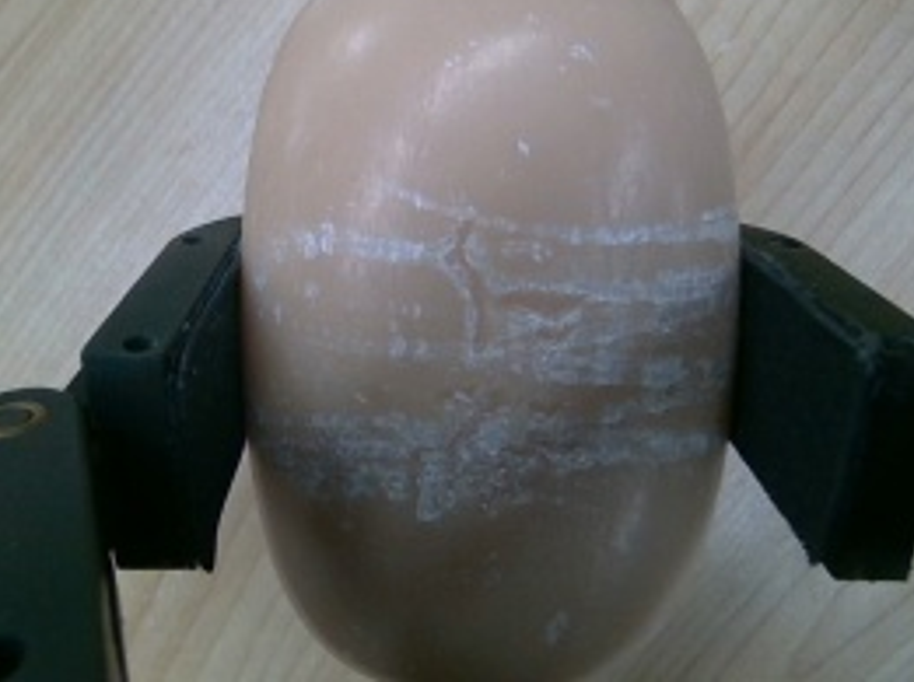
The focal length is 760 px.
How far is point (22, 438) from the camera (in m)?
0.065
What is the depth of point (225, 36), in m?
0.155
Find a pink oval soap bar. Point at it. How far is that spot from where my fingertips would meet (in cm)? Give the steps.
Where the fingertips would meet: at (470, 276), depth ≈ 11.2 cm
Pink oval soap bar: at (492, 218), depth ≈ 6.9 cm
Forward = object depth − fingertip depth = 6.9 − 11.2 = -4.3 cm
Right of the fingertips ≈ -0.2 cm
Down from the fingertips ≈ -0.6 cm
Distance = √(forward² + right² + down²) = √((-4.3)² + (-0.2)² + (-0.6)²) = 4.3 cm
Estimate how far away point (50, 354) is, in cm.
16.3
